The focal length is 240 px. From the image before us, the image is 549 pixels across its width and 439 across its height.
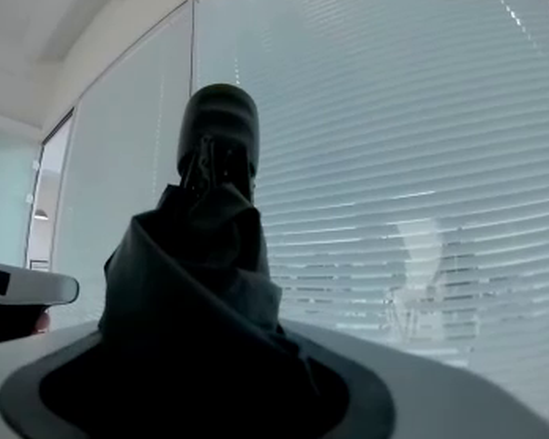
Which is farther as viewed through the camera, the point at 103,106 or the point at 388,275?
the point at 103,106

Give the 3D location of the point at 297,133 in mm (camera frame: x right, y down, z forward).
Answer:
(58, -197, 543)

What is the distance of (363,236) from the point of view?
46.5 centimetres

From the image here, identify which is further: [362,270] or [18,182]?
[18,182]

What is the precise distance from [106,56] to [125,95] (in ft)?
1.95

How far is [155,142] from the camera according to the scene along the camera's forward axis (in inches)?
29.31

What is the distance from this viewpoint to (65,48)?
1.52 m

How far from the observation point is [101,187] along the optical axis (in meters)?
0.87

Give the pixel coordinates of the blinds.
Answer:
(463, 150)

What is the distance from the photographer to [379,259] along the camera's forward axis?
448mm

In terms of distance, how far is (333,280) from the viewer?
1.563ft

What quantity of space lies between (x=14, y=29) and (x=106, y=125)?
2194 millimetres

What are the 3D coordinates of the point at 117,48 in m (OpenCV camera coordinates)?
(-0.877, -1.038, 1.006)

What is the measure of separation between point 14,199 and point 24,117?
0.87 meters

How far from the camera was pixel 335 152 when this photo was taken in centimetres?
50.4

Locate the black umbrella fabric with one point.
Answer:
(190,275)

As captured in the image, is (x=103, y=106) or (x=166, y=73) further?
(x=103, y=106)

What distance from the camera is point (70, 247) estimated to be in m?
0.94

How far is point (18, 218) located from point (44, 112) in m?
1.16
